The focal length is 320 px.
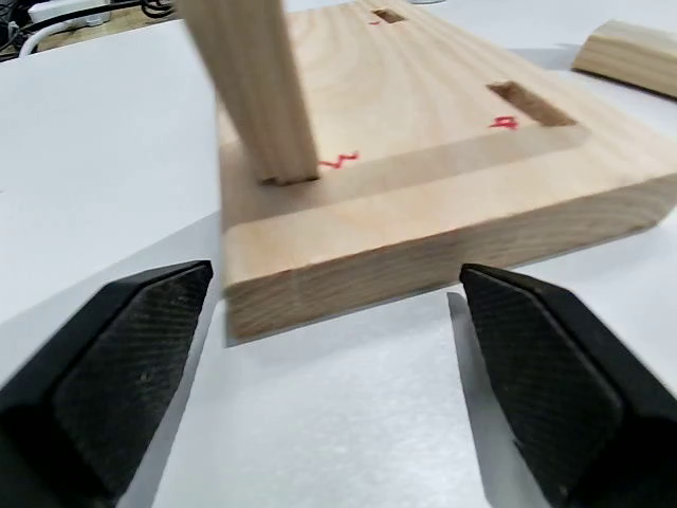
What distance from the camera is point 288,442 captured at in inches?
3.10

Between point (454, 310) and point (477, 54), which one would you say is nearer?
point (454, 310)

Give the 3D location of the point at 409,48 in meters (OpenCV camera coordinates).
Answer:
(0.039, -0.118, 0.176)

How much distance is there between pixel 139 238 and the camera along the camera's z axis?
0.426 ft

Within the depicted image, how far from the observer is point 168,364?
74mm

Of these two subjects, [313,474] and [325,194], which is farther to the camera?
[325,194]

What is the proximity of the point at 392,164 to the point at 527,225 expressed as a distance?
0.05 metres

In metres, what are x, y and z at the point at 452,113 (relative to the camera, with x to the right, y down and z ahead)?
(0.047, -0.061, 0.132)

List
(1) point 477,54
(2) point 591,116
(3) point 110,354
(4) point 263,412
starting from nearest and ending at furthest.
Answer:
(3) point 110,354 → (4) point 263,412 → (2) point 591,116 → (1) point 477,54

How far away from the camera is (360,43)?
183 millimetres

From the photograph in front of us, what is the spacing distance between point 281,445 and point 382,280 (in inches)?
2.04

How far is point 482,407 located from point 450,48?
0.614 feet

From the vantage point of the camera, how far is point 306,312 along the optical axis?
10.0cm

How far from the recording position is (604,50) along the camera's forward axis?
0.20m

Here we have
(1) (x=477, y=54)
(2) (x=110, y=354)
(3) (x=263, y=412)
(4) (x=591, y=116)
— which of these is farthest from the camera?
(1) (x=477, y=54)

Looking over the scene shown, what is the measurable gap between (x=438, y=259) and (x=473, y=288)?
17 mm

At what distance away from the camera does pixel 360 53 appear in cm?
17.2

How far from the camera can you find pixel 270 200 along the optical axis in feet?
0.35

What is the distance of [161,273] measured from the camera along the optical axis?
0.253 feet

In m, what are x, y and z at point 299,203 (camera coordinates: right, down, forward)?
(-0.012, -0.019, 0.104)

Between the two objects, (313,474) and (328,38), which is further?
(328,38)

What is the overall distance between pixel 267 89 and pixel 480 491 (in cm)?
10.9
